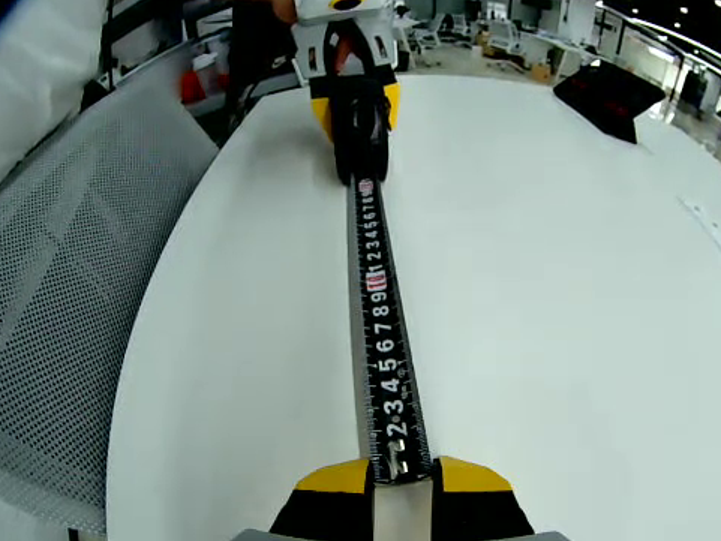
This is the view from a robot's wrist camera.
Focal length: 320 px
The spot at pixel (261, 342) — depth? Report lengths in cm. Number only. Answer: 17.0
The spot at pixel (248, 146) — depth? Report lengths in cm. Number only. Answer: 36.3
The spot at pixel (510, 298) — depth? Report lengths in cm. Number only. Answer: 17.0
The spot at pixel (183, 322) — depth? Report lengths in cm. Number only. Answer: 18.6
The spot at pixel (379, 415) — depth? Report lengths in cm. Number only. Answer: 12.4
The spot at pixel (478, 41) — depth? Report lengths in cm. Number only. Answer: 347.0
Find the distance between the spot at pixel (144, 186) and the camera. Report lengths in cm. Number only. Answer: 26.3
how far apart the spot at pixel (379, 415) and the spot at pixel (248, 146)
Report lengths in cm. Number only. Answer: 35.8
